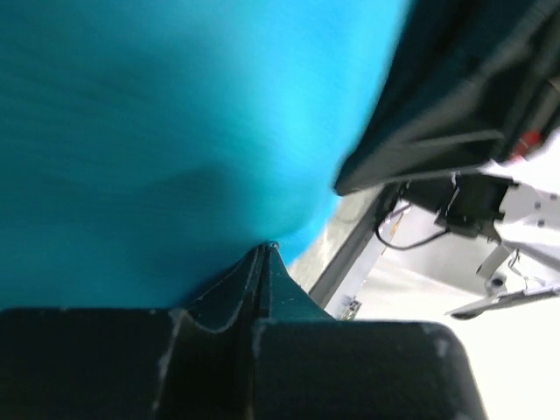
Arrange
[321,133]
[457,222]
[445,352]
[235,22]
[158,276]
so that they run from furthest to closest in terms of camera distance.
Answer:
[457,222]
[321,133]
[158,276]
[235,22]
[445,352]

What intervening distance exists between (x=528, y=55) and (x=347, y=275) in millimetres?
422

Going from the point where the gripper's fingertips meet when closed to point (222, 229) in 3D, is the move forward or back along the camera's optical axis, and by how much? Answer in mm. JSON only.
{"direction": "back", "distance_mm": 26}

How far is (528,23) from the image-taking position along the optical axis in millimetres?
109

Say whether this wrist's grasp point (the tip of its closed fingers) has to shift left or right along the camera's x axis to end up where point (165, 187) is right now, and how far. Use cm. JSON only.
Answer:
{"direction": "left", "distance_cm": 2.5}

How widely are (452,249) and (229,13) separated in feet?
3.836

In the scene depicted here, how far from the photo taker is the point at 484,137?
0.150 m

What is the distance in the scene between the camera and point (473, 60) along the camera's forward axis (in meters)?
0.123

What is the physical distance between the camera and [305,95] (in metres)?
0.119

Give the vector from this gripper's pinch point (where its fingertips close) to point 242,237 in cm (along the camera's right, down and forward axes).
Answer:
(-0.8, -0.8, -1.4)

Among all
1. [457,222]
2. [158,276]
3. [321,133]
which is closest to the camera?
[158,276]

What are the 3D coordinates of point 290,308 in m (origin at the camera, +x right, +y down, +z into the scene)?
(0.003, 0.023, 0.081)

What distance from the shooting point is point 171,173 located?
3.64 inches

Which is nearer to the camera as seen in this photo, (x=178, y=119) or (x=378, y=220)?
(x=178, y=119)

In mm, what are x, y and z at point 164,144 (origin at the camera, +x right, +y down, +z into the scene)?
(-29, -17, 86)

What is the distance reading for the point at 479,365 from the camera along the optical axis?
1078 mm

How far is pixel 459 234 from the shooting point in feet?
1.530

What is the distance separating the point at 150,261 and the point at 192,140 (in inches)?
1.54

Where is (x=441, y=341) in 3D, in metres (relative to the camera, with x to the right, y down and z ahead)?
(0.016, 0.012, 0.032)

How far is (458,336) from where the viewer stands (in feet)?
3.597

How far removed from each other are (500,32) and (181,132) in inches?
4.38

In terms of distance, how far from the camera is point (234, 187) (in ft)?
0.382

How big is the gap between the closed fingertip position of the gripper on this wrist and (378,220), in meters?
0.362

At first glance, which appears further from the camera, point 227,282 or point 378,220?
point 378,220

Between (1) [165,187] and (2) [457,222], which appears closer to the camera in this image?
(1) [165,187]

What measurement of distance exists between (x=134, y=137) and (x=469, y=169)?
158 millimetres

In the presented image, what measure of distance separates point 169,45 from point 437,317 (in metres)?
1.306
